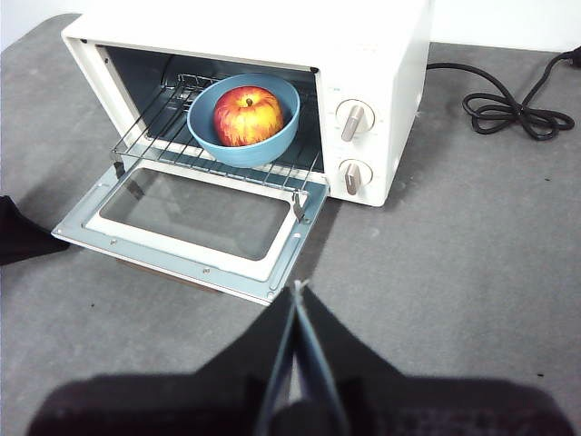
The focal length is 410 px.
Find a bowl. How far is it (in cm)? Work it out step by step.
Position in the image: (255, 154)
Edges: (187, 120), (298, 120)
Apparent size = 298 - 187 = 111 px
Real size ≈ 11.6 cm
Depth = focal length × real size / apparent size = 410 × 11.6 / 111 = 42.8 cm
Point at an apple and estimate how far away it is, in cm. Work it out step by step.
Position in the image: (247, 113)
Edges: (214, 123), (279, 107)
Apparent size = √((279 - 214)² + (123 - 107)²) = 67 px
Real size ≈ 7.2 cm
Depth = focal length × real size / apparent size = 410 × 7.2 / 67 = 44.1 cm
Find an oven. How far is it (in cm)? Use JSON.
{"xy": [176, 213], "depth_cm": 54.2}
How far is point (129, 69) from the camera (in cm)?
49.9
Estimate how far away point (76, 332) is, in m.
0.448
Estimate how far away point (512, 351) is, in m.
0.387
